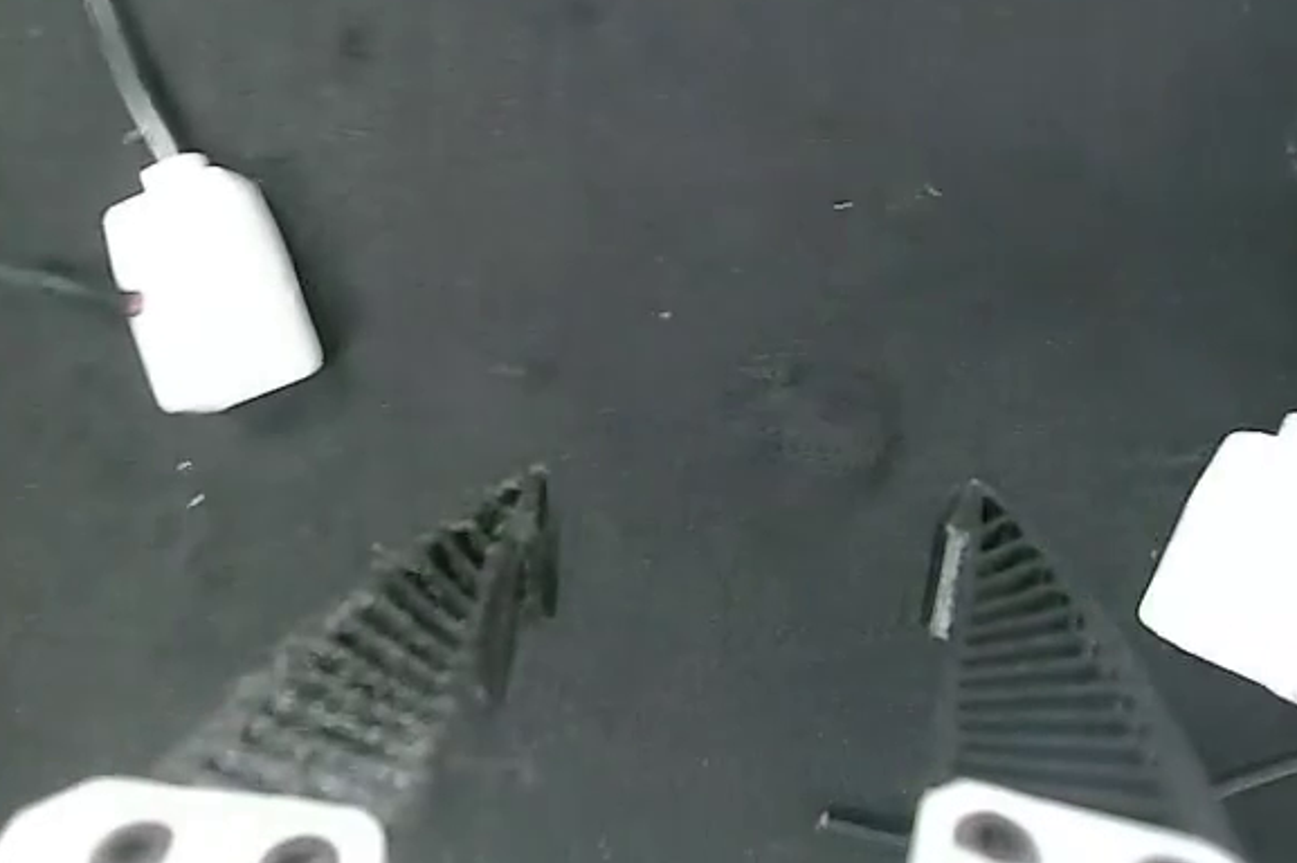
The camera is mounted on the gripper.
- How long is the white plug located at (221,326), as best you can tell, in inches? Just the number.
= 2.2
